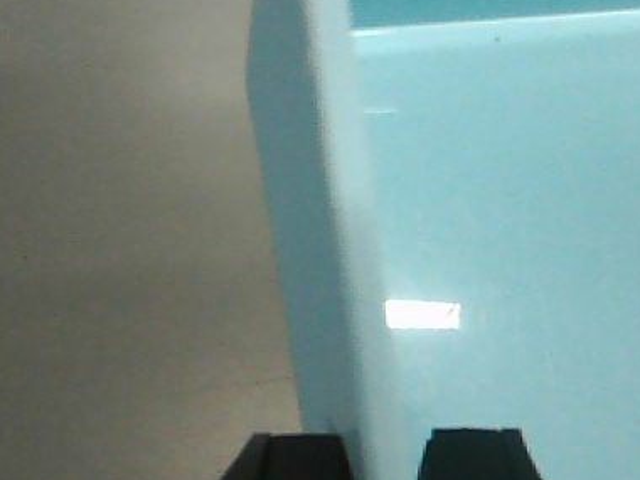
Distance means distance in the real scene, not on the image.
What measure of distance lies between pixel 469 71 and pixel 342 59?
11.3cm

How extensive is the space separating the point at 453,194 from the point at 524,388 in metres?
0.049

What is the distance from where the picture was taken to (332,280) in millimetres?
116

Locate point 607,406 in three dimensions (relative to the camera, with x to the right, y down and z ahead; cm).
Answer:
(6.6, 3.8, 18.8)

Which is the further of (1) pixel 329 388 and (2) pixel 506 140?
(2) pixel 506 140

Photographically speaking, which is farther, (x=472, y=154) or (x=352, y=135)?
(x=472, y=154)

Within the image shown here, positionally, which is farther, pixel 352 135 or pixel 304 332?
pixel 304 332

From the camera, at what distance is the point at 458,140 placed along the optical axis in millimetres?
203

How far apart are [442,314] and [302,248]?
0.055m

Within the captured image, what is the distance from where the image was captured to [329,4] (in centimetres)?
10.7

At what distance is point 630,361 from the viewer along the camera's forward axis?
0.190 m

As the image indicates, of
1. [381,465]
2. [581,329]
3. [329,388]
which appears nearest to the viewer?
[381,465]

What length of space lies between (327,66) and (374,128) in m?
0.107

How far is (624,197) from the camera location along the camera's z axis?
0.659ft

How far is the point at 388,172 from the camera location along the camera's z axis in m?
0.207

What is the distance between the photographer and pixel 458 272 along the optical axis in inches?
7.74

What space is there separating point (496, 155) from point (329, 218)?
0.341 feet

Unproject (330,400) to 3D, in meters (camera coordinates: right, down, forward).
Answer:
(0.002, 0.024, 0.124)

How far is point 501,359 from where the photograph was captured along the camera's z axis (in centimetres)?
19.0

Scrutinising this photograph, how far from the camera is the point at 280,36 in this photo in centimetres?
14.2

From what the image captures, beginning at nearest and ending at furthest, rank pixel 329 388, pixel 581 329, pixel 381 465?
pixel 381 465, pixel 329 388, pixel 581 329

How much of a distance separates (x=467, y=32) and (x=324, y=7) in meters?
0.113

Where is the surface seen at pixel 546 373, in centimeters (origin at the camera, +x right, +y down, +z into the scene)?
(5.2, 3.1, 18.9)
